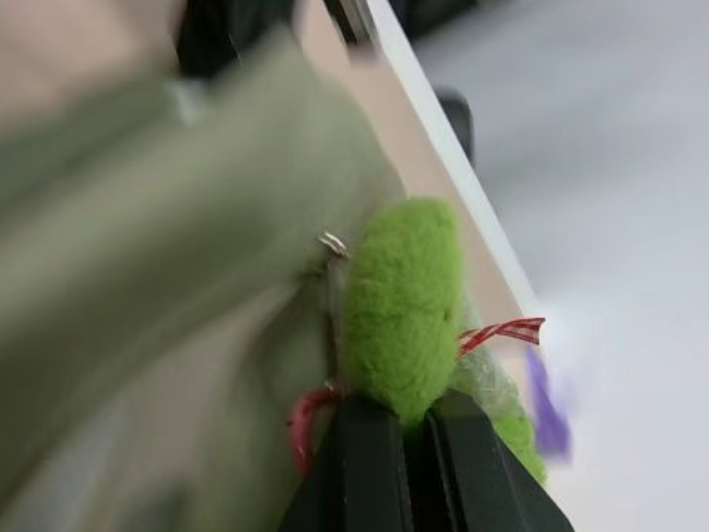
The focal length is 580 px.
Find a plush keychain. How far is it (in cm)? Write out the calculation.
Position in the image: (403, 348)
Edges: (419, 423), (430, 200)
Span in the image = sqrt((430 - 419)^2 + (423 - 200)^2) = 223 px
Physical span: about 3.3 cm
Distance from the camera = focal length * physical span / span in the image = 580 * 3.3 / 223 = 8.6 cm
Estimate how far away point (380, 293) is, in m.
0.083
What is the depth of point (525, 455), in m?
0.106
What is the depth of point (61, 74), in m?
0.242
